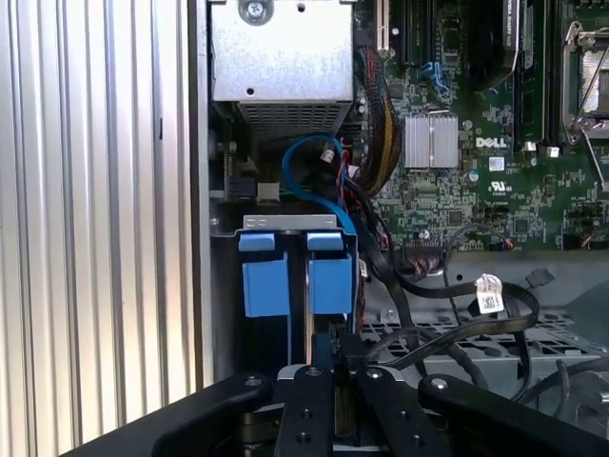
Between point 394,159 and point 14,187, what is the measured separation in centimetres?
32.3

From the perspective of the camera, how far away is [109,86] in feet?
1.07

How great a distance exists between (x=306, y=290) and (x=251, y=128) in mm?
96

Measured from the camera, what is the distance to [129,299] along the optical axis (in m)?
0.34

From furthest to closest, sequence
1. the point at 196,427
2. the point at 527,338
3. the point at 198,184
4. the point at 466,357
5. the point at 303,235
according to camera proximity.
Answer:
1. the point at 527,338
2. the point at 466,357
3. the point at 303,235
4. the point at 198,184
5. the point at 196,427

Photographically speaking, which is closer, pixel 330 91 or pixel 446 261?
pixel 330 91

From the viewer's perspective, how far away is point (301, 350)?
0.20 metres

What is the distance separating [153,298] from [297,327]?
191 millimetres

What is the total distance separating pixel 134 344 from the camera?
1.104 feet

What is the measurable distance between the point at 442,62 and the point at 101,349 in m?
0.39

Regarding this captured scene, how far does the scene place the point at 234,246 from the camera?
0.18 m

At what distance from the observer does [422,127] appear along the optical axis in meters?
0.30

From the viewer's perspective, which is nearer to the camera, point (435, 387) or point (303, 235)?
point (435, 387)

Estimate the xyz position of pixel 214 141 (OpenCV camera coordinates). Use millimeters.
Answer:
(-45, -46, 187)

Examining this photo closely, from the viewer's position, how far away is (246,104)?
0.17 meters

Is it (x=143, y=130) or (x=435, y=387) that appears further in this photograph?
(x=143, y=130)

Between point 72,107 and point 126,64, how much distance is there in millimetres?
60

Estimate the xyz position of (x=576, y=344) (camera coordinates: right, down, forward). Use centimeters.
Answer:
(19.3, 7.9, 26.5)

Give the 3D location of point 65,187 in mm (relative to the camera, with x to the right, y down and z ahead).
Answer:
(-211, -40, 327)

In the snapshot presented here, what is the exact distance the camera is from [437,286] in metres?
0.33

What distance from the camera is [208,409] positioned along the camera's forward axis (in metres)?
0.09

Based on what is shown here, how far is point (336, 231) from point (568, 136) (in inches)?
10.29

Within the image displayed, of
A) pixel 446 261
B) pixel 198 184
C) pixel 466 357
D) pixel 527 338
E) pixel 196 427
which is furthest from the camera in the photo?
pixel 446 261
